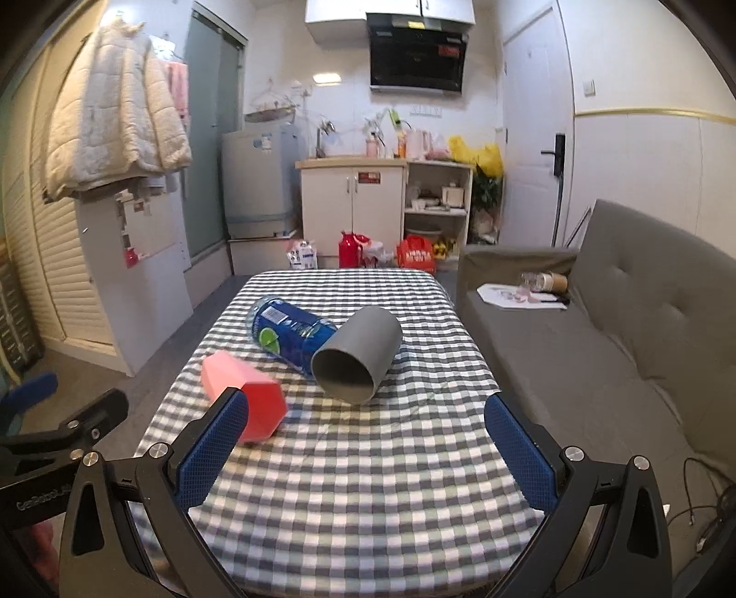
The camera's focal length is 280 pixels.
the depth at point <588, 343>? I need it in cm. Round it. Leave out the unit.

71

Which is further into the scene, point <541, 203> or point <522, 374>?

point <541, 203>

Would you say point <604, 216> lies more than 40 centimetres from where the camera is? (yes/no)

Yes.

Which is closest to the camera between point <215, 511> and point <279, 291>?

point <215, 511>

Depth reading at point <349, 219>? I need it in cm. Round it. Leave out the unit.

191

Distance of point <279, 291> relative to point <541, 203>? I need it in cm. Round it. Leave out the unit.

162

